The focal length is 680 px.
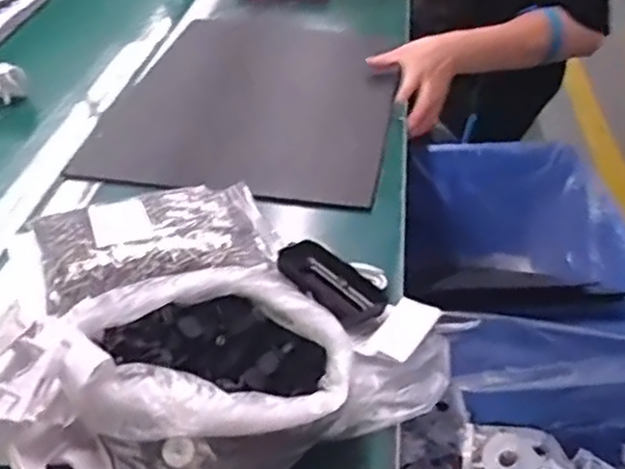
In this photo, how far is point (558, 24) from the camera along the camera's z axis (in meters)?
0.985

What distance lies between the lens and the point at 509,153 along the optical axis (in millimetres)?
1139

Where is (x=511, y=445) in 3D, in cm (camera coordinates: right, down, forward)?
(25.6, 27.1, 86.9)

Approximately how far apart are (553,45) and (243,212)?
56.7cm

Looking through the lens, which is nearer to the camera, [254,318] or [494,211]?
[254,318]

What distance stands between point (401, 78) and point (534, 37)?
21.3cm

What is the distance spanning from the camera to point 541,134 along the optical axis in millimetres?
2209

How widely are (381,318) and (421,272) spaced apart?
721 mm

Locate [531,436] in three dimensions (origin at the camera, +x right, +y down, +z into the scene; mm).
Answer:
(300, 277, 924)

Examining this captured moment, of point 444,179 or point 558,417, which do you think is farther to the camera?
point 444,179

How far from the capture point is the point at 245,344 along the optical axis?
0.556 meters

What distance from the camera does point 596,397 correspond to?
909mm

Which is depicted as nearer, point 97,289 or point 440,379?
point 440,379

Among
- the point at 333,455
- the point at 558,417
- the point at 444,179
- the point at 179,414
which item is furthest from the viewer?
the point at 444,179

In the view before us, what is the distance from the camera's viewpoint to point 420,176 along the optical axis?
3.897 ft

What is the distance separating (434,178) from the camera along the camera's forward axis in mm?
1194

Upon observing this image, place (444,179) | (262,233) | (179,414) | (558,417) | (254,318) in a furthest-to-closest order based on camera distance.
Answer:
1. (444,179)
2. (558,417)
3. (262,233)
4. (254,318)
5. (179,414)

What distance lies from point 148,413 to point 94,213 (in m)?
0.274

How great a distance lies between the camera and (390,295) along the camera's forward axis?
634mm

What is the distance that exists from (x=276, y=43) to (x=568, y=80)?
1392mm

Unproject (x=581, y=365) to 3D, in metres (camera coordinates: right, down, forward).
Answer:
(0.334, 0.162, 0.835)

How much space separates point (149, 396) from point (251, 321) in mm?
126

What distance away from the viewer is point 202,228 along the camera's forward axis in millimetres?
666
